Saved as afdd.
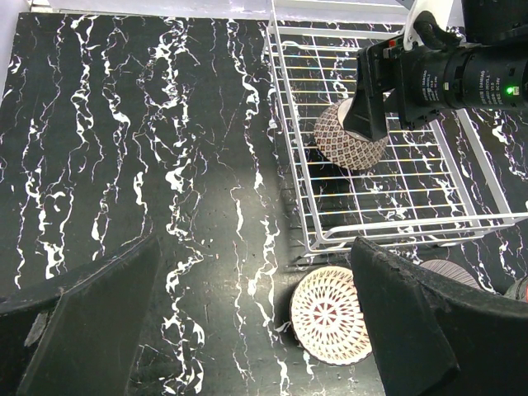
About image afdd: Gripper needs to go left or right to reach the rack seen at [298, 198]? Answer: right
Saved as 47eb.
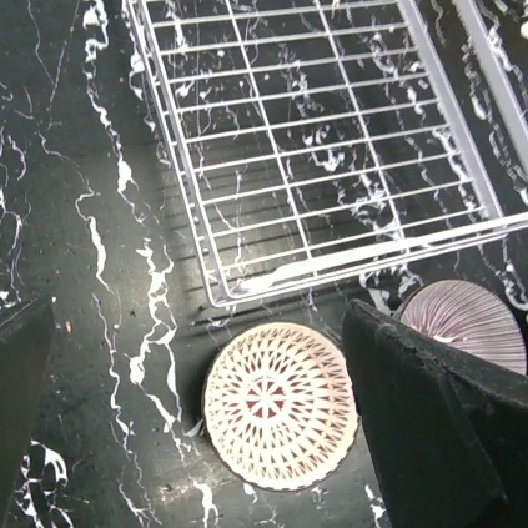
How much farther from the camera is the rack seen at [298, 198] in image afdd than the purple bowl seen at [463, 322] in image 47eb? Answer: 2.7 inches
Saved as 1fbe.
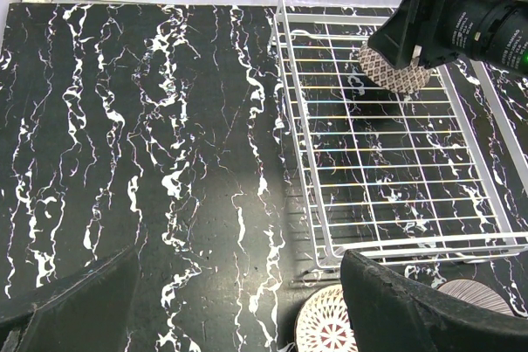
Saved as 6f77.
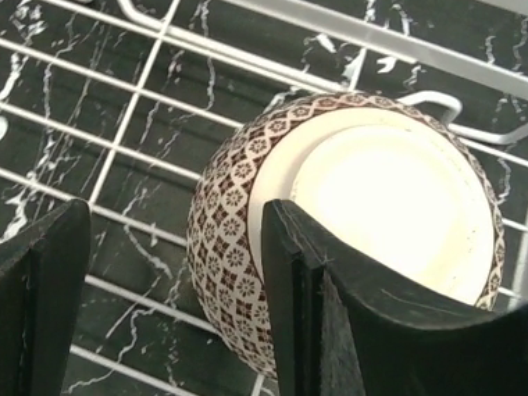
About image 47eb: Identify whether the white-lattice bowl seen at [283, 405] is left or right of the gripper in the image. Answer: right
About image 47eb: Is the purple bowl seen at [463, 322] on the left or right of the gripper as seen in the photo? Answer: right
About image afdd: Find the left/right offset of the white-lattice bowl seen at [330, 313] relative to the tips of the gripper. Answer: right: 3.8 inches
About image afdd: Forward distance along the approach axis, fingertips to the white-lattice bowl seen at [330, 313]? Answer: approximately 3.1 inches
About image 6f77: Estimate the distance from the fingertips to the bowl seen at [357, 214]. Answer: approximately 1.9 inches
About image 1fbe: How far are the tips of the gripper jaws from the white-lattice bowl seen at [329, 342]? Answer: approximately 12.1 inches
